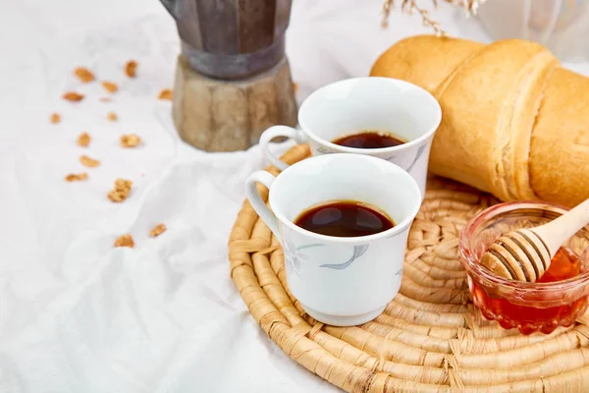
Q1. Please check if the croissant at 502,116's width goes beyond 200 mm. Answer yes or no.
A1. no

Q2. How wide do my fingers need to spread to hold the cup handle at 259,201, in millimeters? Leave out the unit.
A2. 17

Q3. Please give distance of the croissant at 502,116 from the white coffee cup at 366,114. In millimeters, please. Leave out the unit.
A3. 74

Q4. How long is the white coffee cup at 366,114, as best you can tell, in millimeters? Leave out the unit.
A4. 92

